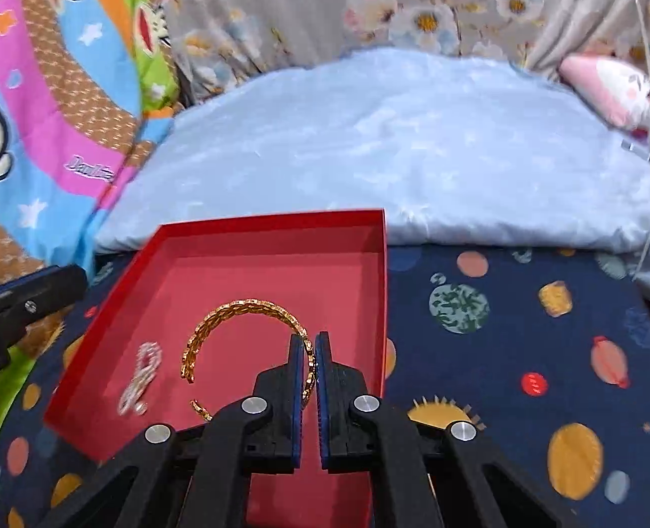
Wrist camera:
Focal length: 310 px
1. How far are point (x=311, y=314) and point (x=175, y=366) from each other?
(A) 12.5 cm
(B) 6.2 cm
(A)
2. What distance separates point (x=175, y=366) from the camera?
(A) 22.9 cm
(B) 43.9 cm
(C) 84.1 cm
(A)
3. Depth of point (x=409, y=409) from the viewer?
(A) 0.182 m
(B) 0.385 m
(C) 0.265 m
(A)
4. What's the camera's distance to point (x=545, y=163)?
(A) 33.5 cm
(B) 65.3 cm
(A)
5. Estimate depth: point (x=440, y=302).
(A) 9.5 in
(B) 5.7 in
(A)
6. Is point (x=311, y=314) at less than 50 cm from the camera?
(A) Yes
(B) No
(A)
